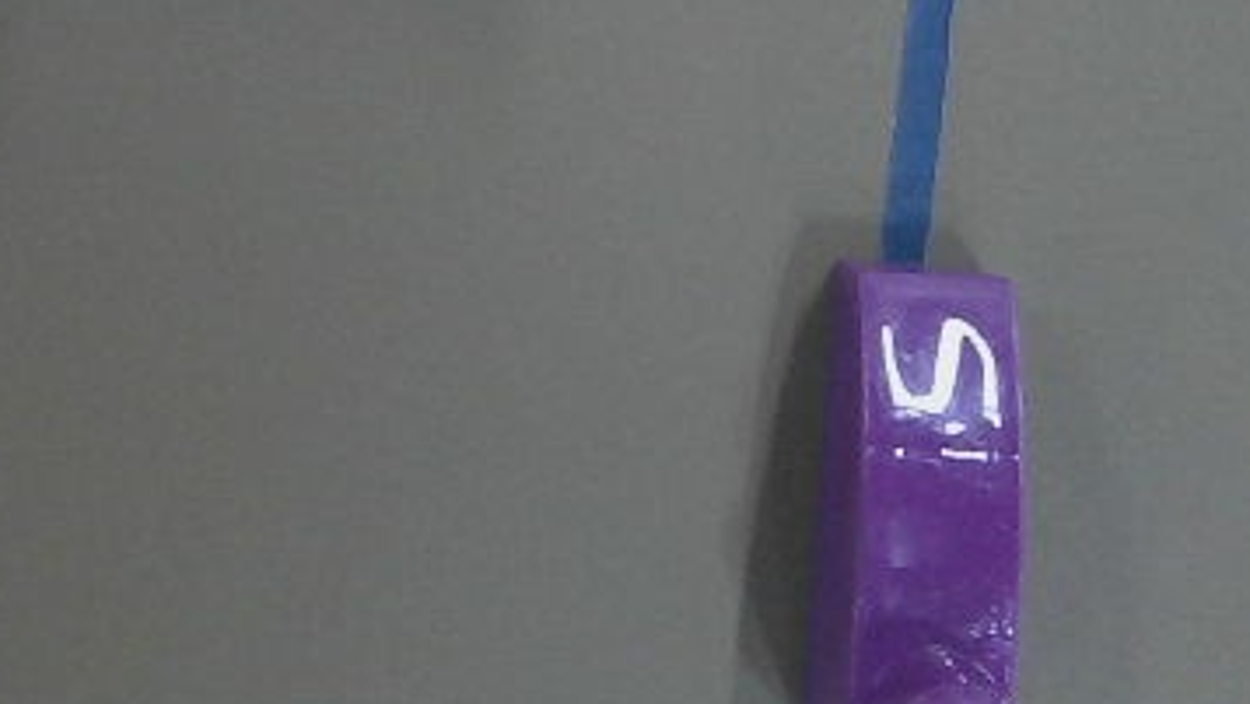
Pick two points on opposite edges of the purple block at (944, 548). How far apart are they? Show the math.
Actual size ≈ 3.7 cm
Edge pixels: (821, 548), (1020, 548)
Size in pixels = 1020 - 821 = 199 px
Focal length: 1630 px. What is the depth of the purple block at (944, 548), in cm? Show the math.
Depth = focal length · actual size / size in pixels = 1630 · 3.7 / 199 = 30.3 cm
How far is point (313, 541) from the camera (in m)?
0.314
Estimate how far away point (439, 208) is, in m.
0.317
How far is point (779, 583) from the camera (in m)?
0.328
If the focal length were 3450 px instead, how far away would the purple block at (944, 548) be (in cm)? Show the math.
Depth = focal length · actual size / size in pixels = 3450 · 3.7 / 199 = 64.1 cm
